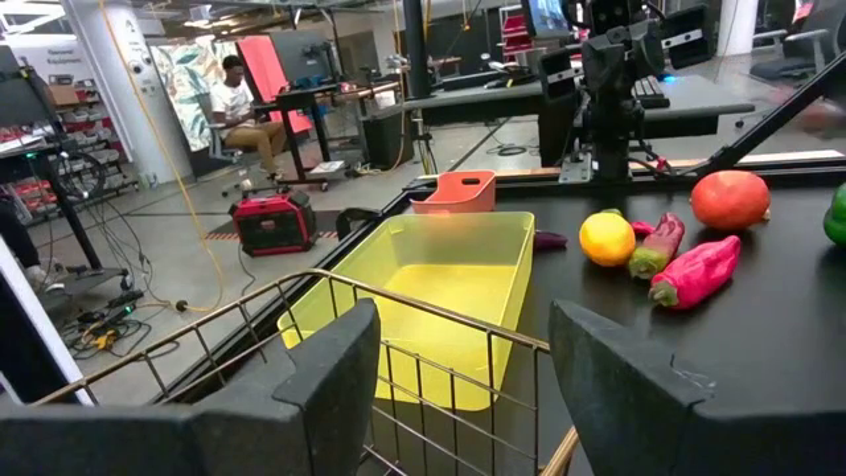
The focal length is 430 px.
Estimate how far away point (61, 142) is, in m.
2.471
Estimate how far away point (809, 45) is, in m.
4.137
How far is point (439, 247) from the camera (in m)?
0.545
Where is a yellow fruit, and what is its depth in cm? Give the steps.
Pixel: (606, 233)
Edges: (587, 218), (627, 259)
Span in pixels = √((627 − 587)² + (259 − 218)²) = 57 px
Real span ≈ 6.1 cm
Depth = focal length × real span / span in pixels = 430 × 6.1 / 57 = 46.0 cm
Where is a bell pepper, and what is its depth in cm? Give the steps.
Pixel: (701, 270)
Edges: (684, 254), (712, 293)
Span in pixels = √((712 − 684)² + (293 − 254)²) = 48 px
Real span ≈ 4.2 cm
Depth = focal length × real span / span in pixels = 430 × 4.2 / 48 = 37.6 cm
